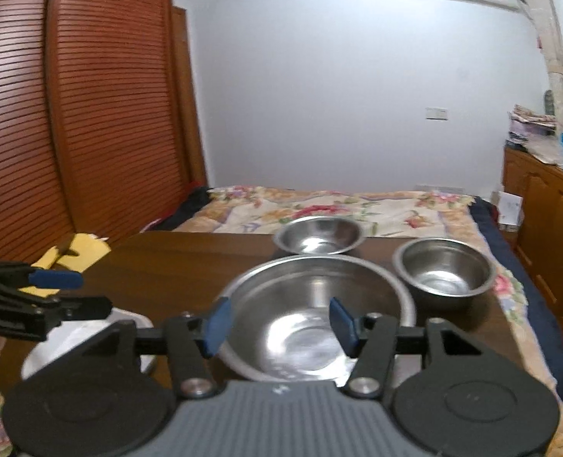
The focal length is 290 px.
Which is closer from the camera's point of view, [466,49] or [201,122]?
[466,49]

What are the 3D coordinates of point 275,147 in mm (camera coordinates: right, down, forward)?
(-48, -672, 2294)

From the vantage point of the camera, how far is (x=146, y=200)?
121.4 centimetres

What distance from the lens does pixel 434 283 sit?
32.6 cm

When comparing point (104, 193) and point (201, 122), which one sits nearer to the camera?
point (104, 193)

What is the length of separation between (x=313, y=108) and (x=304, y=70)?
32.3cm

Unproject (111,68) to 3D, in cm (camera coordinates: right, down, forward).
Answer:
(-71.1, -67.7, 89.7)

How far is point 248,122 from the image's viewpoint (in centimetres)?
227.7

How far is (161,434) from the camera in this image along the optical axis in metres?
0.039

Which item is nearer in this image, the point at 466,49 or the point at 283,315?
the point at 283,315

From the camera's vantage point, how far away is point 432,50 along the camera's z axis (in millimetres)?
1580

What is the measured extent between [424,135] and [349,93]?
0.647m

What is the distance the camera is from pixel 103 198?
96.7 cm

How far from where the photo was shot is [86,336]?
27.9 centimetres

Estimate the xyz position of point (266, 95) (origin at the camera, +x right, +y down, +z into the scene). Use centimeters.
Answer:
(-12.0, -108.2, 213.5)

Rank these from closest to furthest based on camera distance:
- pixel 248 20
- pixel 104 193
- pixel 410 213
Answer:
pixel 104 193
pixel 410 213
pixel 248 20

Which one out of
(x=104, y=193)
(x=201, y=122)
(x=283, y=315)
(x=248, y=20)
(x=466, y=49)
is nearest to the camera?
(x=283, y=315)

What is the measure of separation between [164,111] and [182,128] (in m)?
0.145

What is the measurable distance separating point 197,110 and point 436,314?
101.38 inches

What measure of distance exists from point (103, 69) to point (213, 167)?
5.582 ft

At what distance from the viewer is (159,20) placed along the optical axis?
1084mm

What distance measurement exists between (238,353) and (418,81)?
2.187 metres

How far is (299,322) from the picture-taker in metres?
0.293
